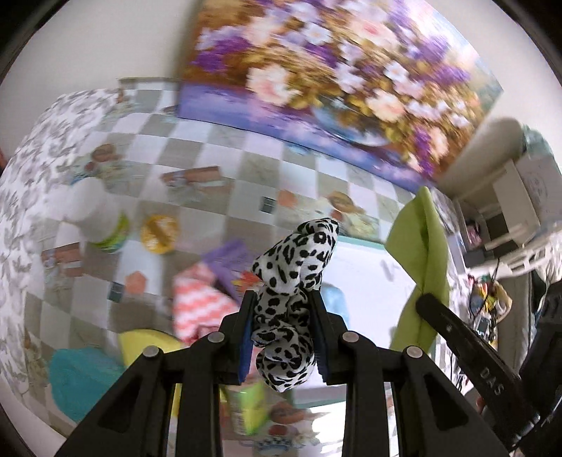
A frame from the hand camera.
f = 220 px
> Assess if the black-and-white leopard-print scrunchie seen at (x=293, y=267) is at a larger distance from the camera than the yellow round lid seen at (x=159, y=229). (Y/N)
N.
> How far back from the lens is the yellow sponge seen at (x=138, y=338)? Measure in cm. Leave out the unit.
16.6
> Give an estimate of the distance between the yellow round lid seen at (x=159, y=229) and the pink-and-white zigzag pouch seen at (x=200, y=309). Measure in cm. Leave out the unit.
11.8
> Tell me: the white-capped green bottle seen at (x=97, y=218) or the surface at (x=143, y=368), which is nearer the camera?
surface at (x=143, y=368)
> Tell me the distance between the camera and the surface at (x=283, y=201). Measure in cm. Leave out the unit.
32.2
